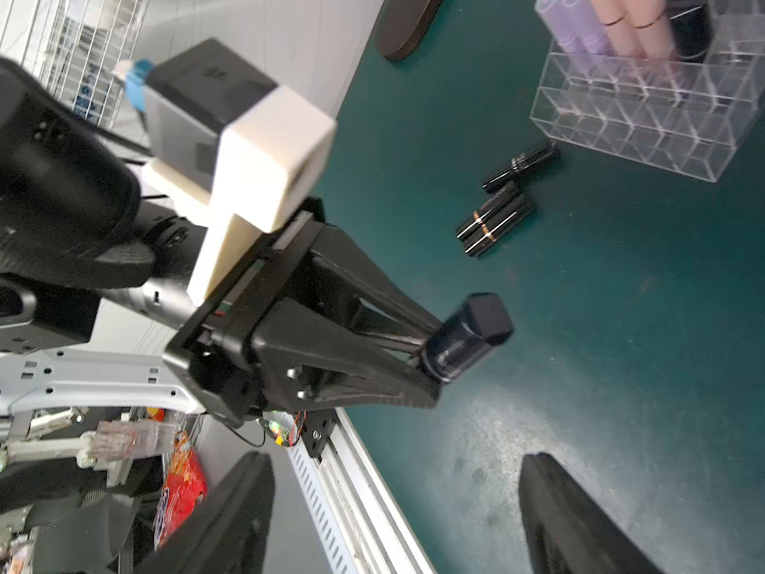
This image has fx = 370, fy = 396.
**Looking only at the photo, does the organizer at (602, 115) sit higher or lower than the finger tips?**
higher

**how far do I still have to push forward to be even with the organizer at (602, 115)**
11.3 inches

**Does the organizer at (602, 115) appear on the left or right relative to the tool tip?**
right

